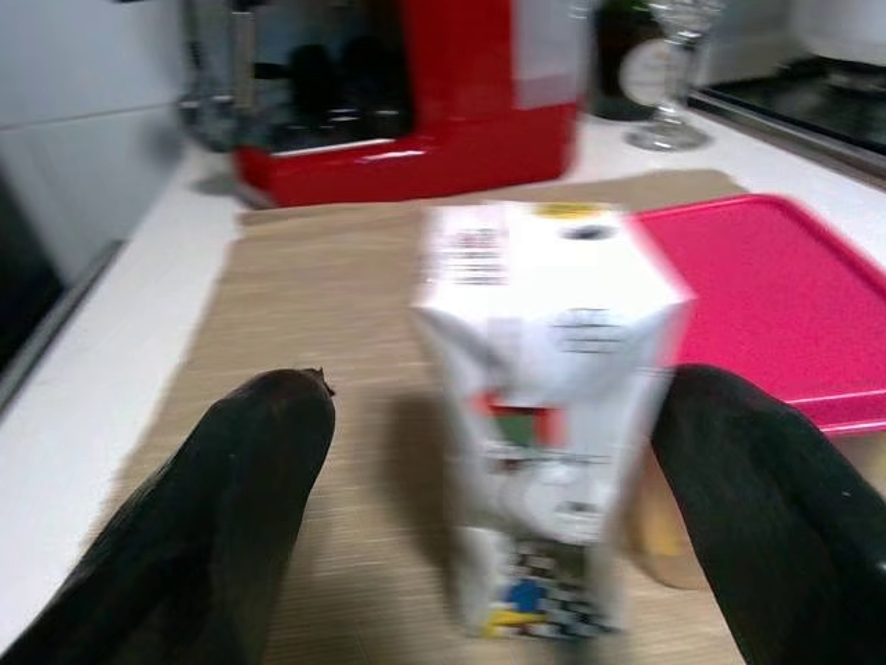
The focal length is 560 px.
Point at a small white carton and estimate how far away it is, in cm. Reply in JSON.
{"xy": [547, 401], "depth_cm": 8.9}
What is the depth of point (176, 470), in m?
0.07
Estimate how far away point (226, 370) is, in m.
0.25
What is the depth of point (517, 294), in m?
0.09
